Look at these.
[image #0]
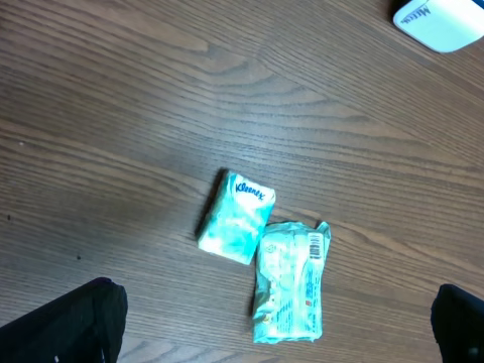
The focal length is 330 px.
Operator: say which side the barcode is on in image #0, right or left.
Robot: Right.
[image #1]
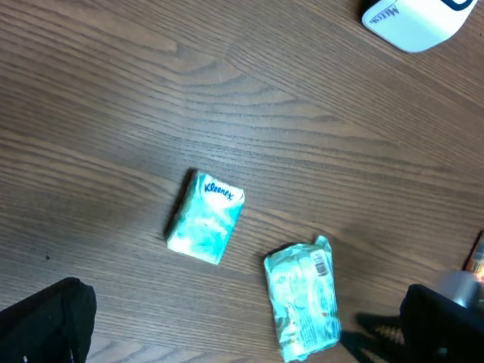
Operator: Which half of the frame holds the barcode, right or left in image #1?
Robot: Right.
